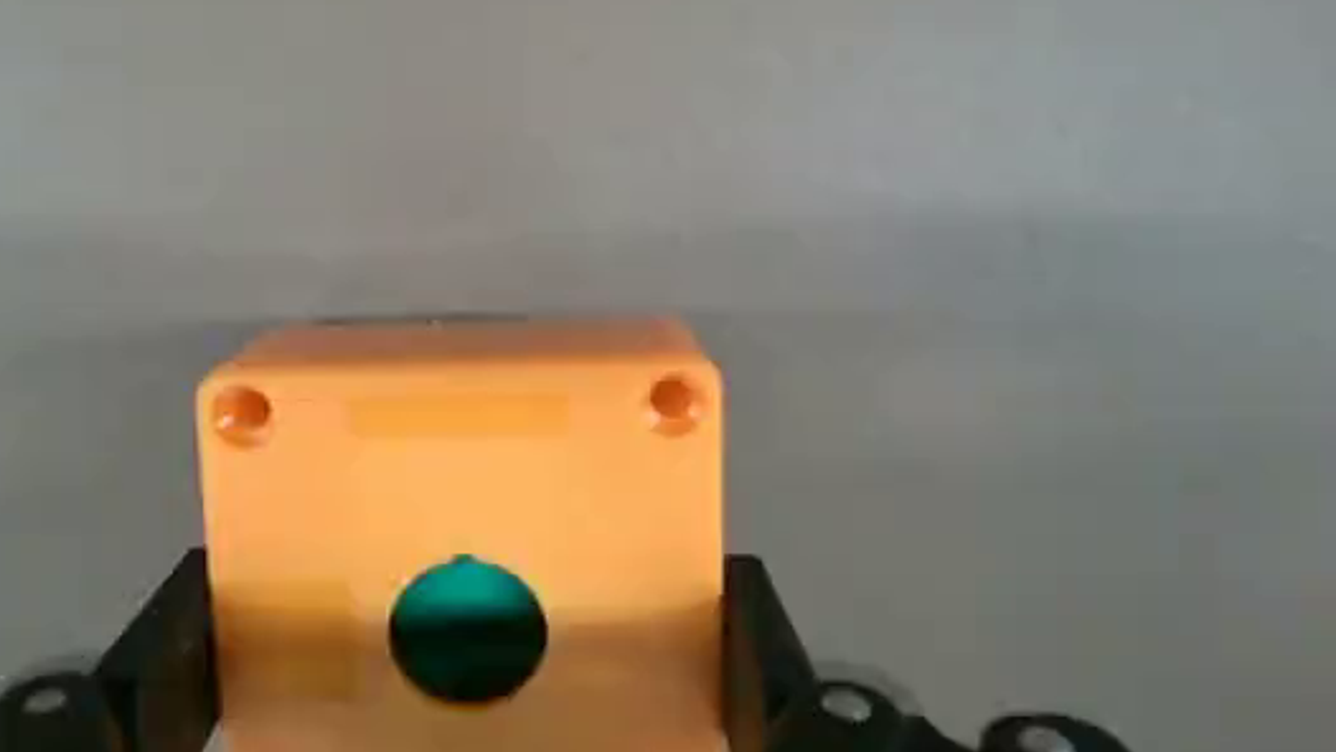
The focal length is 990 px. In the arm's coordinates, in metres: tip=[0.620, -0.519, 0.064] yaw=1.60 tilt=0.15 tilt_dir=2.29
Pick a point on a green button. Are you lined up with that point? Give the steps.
Green button: at (468, 628)
Where the gripper would land: (480, 582)
Offset right in the image: about -0.002 m
Offset up in the image: about 0.000 m
Image right, in the arm's axes = (cos(yaw), sin(yaw)) = (cos(1.60), sin(1.60)) = (-0.029, 1.000)
Image up, in the arm's axes = (-sin(yaw), cos(yaw)) = (-1.000, -0.029)
Move = offset right * image right + offset up * image up = -0.002 * (-0.029, 1.000) + 0.000 * (-1.000, -0.029) = (0.000, -0.002) m
New position = tip + move = (0.620, -0.519) + (0.000, -0.002) = (0.620, -0.521) m
Length of the move = sqrt(0.000^2 + (-0.002)^2) = 0.002 m
Lined up (within 0.02 m)? 0.002 < 0.02, so yes
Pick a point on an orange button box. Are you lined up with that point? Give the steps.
Orange button box: at (463, 555)
Where the gripper would land: (480, 582)
Offset right in the image: about -0.003 m
Offset up in the image: about 0.011 m
Image right, in the arm's axes = (cos(yaw), sin(yaw)) = (cos(1.60), sin(1.60)) = (-0.029, 1.000)
Image up, in the arm's axes = (-sin(yaw), cos(yaw)) = (-1.000, -0.029)
Move = offset right * image right + offset up * image up = -0.003 * (-0.029, 1.000) + 0.011 * (-1.000, -0.029) = (-0.011, -0.003) m
New position = tip + move = (0.620, -0.519) + (-0.011, -0.003) = (0.609, -0.522) m
Length of the move = sqrt((-0.011)^2 + (-0.003)^2) = 0.011 m
Lined up (within 0.02 m)? 0.011 < 0.02, so yes
